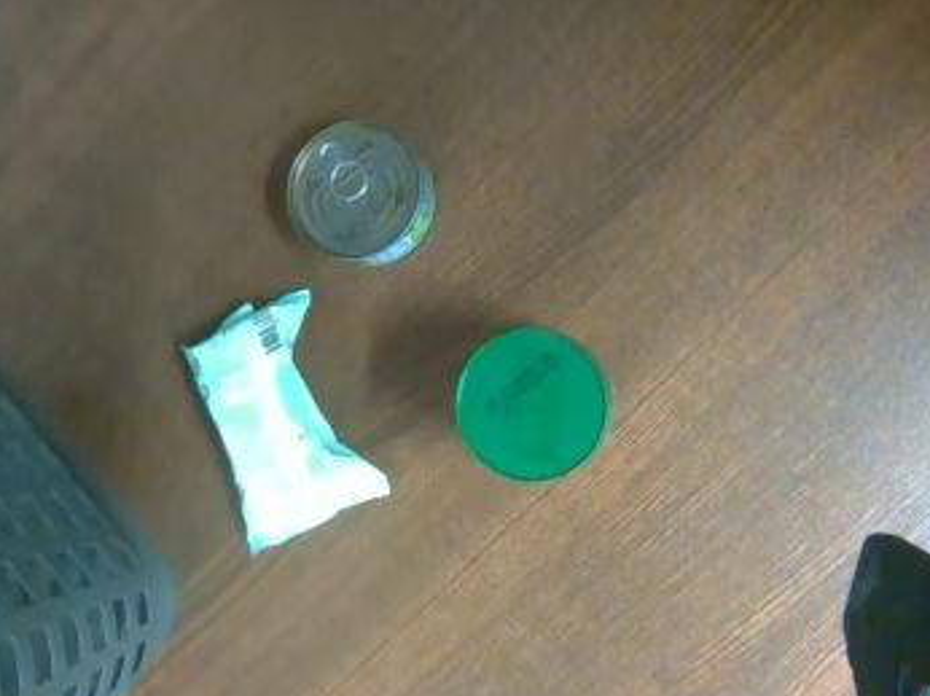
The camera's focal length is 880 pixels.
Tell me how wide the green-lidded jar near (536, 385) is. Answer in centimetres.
6.5 centimeters
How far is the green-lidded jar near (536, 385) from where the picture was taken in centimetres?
37.5 centimeters
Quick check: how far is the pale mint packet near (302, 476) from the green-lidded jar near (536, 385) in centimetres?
14.6 centimeters
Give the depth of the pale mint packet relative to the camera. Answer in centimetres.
45.2 centimeters
